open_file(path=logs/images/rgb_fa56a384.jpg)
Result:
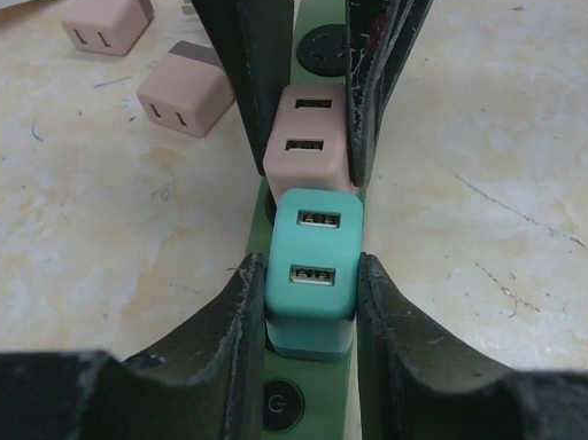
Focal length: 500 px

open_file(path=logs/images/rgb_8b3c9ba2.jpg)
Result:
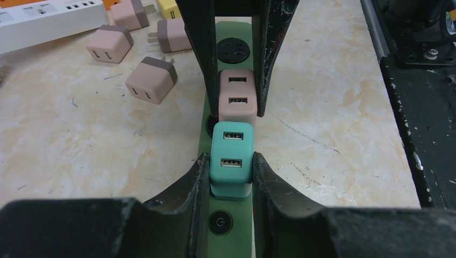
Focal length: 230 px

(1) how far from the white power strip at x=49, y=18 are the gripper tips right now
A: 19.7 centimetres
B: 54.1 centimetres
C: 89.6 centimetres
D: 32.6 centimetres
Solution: D
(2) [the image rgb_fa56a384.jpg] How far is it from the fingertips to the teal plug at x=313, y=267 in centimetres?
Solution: 1.3 centimetres
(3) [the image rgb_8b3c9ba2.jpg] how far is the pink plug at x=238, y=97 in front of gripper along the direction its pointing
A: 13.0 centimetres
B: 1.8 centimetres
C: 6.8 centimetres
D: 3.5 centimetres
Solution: D
